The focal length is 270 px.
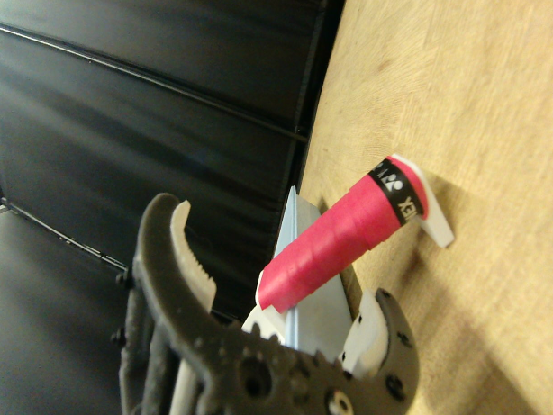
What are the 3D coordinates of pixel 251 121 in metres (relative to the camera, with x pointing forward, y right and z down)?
(0.747, -0.068, -0.247)

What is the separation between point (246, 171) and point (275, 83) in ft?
0.854

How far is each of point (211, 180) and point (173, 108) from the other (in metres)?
0.231

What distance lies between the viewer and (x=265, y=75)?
72.2 centimetres

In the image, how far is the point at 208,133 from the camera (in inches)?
29.63

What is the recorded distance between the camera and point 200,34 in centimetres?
69.3

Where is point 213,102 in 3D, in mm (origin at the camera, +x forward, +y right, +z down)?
(733, -177, -298)

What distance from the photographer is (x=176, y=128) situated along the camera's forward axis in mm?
749

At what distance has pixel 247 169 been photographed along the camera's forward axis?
776 mm

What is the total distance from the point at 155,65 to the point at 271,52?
0.327 m

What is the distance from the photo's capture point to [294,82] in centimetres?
72.8

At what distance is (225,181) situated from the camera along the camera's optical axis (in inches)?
30.86

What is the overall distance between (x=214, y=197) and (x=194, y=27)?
1.555 feet

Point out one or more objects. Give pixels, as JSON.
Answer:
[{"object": "red handle", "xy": [345, 242]}]

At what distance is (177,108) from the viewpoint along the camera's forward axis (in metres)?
0.737
